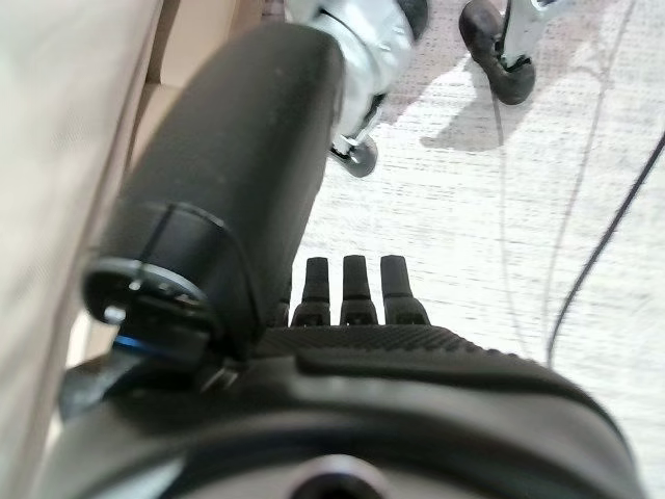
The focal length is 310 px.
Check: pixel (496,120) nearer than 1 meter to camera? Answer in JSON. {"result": true}
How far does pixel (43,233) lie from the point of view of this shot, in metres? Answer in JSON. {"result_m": 0.318}
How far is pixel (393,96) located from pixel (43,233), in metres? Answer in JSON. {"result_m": 0.642}
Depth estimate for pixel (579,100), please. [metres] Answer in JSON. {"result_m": 0.603}
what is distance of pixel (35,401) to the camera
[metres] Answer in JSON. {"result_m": 0.365}
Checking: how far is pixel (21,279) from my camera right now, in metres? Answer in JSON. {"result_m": 0.310}
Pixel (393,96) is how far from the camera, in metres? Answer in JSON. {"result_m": 0.663}
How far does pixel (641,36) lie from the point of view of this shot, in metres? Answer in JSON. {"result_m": 0.581}
